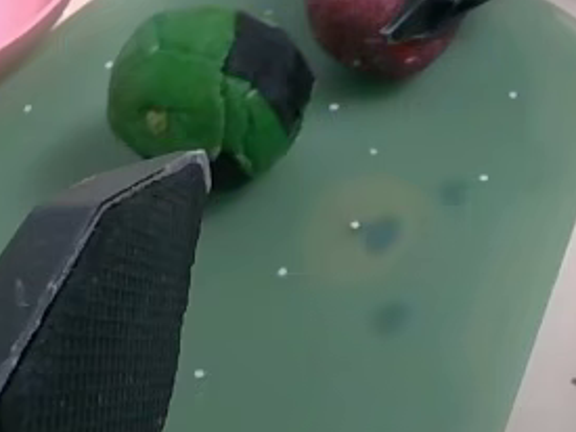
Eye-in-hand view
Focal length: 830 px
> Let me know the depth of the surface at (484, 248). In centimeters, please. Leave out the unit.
25
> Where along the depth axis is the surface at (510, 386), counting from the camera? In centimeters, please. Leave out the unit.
23
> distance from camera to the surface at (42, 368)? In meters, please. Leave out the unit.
0.07
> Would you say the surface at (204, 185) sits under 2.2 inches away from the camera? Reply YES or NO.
NO.
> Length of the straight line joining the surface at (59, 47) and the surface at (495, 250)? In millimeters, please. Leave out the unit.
181
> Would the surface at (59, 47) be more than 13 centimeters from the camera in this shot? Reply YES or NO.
YES.
